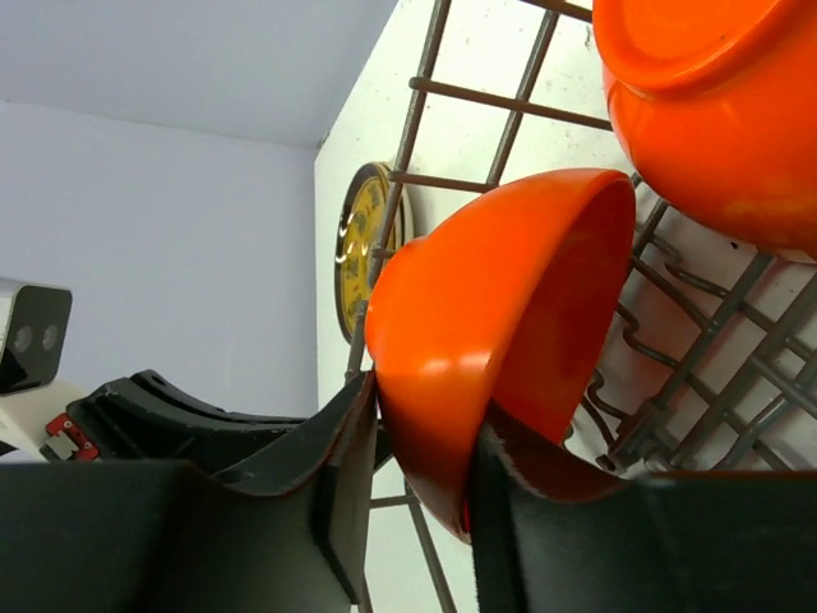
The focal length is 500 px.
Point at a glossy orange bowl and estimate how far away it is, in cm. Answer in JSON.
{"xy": [492, 307], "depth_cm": 9.7}
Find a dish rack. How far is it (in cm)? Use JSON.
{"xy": [747, 415], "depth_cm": 14.5}
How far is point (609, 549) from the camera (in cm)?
3.7
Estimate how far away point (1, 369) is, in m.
0.18
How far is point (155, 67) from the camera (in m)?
0.56
